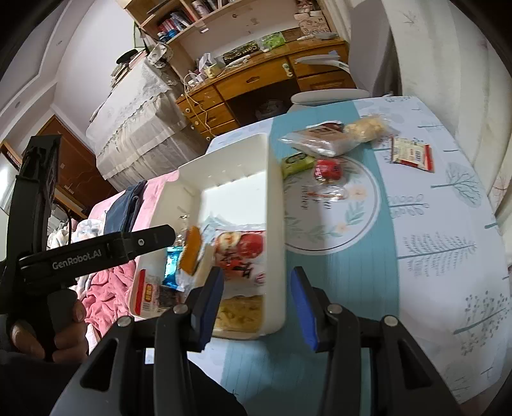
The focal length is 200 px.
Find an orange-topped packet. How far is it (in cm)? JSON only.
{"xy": [192, 253], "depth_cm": 21.7}
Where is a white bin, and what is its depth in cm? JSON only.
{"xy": [275, 224], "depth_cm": 24.8}
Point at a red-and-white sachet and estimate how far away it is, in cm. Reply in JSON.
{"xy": [413, 154], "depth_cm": 24.3}
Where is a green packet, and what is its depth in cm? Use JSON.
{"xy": [296, 163], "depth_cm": 34.2}
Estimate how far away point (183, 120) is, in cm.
129.8
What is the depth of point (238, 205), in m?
0.37
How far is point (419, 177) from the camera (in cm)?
23.4
